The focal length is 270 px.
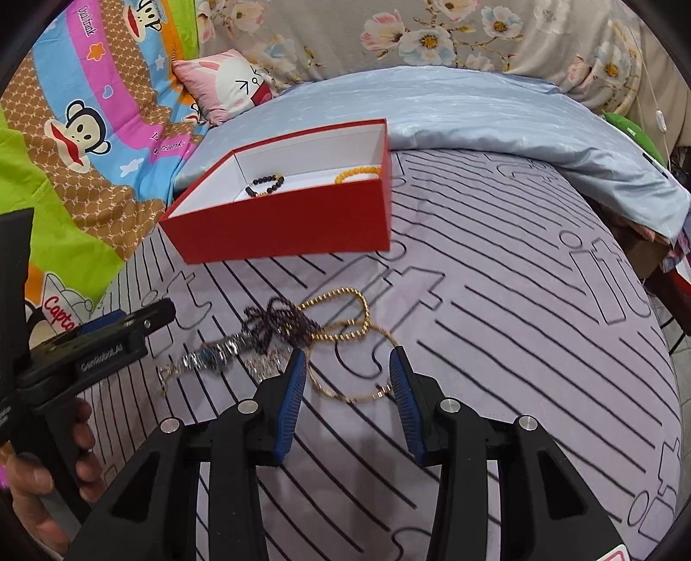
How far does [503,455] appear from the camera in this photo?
63mm

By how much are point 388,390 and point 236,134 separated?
0.636 metres

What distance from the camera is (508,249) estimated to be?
0.193 metres

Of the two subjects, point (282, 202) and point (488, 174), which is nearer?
point (282, 202)

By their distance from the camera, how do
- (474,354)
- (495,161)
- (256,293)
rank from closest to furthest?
(474,354) → (256,293) → (495,161)

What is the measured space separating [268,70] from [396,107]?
84.3 centimetres

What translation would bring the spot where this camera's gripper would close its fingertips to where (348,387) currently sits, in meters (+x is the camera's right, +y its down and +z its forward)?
(0.000, 0.021, 0.024)

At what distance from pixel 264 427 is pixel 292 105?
0.807 m

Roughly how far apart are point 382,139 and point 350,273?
0.209 metres

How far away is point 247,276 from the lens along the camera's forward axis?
0.232 metres

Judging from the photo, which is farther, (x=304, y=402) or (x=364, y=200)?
(x=364, y=200)

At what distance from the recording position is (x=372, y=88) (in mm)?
625

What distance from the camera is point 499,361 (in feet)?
0.457

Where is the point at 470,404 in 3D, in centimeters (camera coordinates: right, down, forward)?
(6.9, 6.4, 12.9)

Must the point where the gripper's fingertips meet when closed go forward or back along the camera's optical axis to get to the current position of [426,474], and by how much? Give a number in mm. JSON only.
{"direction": "back", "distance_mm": 18}

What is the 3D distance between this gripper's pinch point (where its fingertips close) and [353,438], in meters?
0.046

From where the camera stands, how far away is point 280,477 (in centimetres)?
12.3

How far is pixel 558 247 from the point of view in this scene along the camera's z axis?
0.181 metres

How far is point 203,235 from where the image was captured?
230 mm

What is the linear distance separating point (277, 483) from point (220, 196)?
0.341 meters

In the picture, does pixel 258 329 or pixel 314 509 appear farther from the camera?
pixel 258 329

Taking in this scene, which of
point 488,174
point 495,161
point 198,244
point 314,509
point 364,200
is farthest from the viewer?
point 495,161

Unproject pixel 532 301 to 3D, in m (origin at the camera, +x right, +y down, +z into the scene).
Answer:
(0.132, 0.008, 0.157)

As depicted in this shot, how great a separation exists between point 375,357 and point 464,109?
50.0 centimetres

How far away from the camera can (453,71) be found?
0.700 m

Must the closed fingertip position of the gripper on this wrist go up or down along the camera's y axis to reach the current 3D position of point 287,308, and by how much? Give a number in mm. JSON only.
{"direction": "up", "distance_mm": 23}

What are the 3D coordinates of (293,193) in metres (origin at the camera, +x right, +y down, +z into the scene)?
(-0.039, -0.071, 0.184)
